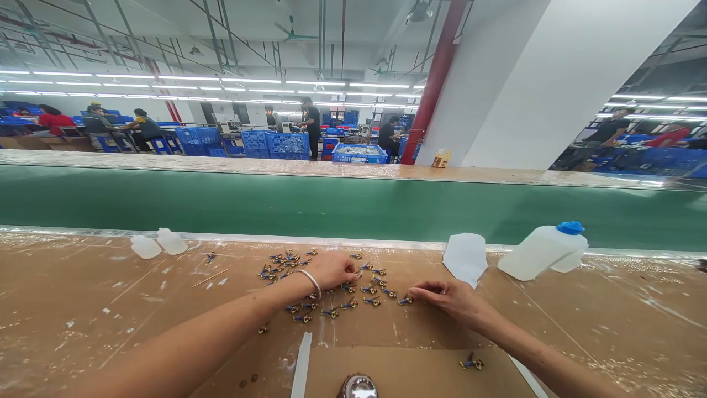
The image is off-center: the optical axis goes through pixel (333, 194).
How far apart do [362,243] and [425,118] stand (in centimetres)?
205.8

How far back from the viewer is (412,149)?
2079mm

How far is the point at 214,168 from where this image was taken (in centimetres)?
109.0

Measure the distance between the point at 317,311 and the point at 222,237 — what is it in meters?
0.34

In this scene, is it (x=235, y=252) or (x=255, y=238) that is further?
(x=255, y=238)

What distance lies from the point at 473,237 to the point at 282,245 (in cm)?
50.4

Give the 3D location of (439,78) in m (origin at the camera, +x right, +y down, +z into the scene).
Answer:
(0.970, -1.420, 1.589)

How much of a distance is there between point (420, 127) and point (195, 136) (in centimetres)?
455.5

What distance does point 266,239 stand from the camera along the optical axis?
0.46 m

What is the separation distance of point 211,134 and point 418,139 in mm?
4361

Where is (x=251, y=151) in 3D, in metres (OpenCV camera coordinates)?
(-1.854, -1.264, 3.851)

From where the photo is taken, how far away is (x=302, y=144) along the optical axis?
3213mm

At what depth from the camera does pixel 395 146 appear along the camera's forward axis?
13.576 ft

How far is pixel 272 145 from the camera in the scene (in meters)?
3.21

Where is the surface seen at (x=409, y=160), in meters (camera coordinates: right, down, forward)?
(0.931, -0.561, 2.141)

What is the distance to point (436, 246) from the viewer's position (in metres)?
0.46

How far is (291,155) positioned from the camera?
3.36 m

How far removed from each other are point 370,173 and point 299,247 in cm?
84.5

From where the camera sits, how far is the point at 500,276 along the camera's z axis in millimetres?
380
